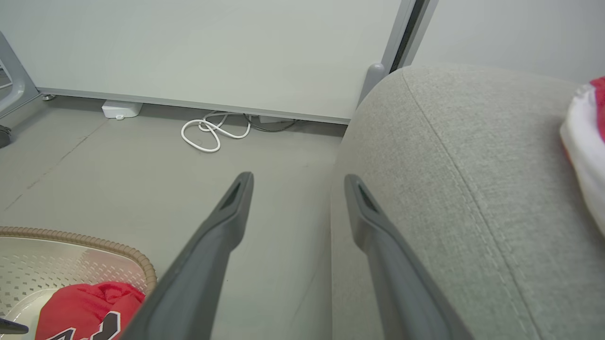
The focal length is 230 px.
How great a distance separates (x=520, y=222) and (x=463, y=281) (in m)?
0.043

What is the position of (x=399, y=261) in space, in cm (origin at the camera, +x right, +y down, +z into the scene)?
(2.7, 2.5, 6.3)

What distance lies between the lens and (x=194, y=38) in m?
0.532

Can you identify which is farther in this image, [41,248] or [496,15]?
[496,15]

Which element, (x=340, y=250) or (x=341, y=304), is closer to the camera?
(x=341, y=304)

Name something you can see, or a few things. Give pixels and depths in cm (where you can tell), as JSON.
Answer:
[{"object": "grey frame leg", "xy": [14, 80]}, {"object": "small white box", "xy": [122, 109], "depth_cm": 67.8}, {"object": "coiled white cable", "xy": [207, 134]}, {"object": "basket", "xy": [94, 241], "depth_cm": 27.0}, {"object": "seat", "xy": [472, 189], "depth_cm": 13.8}]

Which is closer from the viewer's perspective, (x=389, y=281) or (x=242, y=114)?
(x=389, y=281)

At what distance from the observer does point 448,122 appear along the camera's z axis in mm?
185

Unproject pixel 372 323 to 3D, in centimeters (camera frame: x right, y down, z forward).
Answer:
(5.3, 11.2, 16.4)

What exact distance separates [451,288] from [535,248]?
43 mm

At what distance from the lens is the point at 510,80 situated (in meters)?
0.227

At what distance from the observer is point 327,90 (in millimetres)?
614

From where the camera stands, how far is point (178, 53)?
1.826 ft

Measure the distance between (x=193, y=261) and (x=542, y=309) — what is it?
13.8cm

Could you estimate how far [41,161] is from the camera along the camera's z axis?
1.768ft

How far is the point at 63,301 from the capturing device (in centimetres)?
28.9

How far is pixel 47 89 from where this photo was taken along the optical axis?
633 mm

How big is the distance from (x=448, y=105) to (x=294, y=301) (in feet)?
1.213
